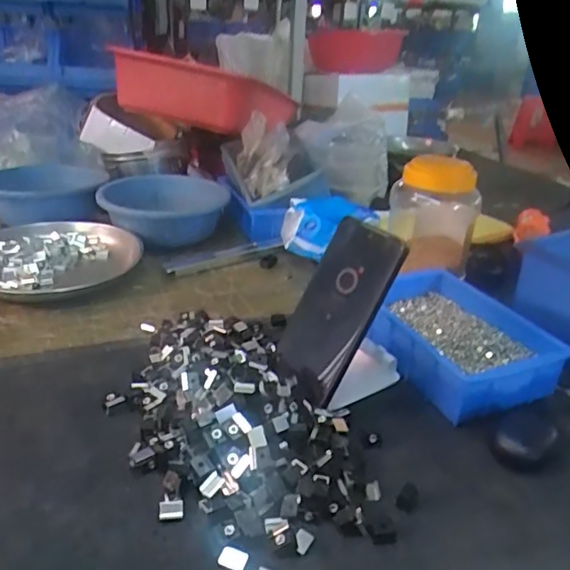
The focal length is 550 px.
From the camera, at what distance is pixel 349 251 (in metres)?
0.493

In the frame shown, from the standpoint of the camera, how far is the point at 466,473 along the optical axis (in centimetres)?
44.6

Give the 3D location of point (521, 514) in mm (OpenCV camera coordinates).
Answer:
(178, 172, 410)

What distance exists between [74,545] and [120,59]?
79.7cm

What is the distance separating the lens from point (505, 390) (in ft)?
1.645

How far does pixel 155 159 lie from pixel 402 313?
1.951 feet

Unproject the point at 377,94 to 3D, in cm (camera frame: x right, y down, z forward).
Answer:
(25.2, -51.9, 148.8)

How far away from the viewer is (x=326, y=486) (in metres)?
0.398

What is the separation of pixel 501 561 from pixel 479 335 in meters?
0.264

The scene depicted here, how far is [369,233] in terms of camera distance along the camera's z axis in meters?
0.479

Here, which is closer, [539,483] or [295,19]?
[539,483]

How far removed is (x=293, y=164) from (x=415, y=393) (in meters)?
0.453

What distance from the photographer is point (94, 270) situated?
793 millimetres

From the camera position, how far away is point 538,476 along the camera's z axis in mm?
446

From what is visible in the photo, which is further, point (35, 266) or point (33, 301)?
point (35, 266)

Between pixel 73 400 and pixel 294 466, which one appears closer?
pixel 294 466

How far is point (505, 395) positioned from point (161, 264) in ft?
1.541

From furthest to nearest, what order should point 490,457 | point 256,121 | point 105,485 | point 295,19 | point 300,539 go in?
point 295,19 → point 256,121 → point 490,457 → point 105,485 → point 300,539

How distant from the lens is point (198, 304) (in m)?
0.696

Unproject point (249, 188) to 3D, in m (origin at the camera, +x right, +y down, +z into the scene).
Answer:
(-0.056, -0.152, 0.864)

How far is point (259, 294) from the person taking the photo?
28.99 inches

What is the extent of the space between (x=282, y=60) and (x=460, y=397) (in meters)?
1.340

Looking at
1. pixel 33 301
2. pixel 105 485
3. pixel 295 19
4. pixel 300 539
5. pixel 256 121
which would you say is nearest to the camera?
pixel 300 539
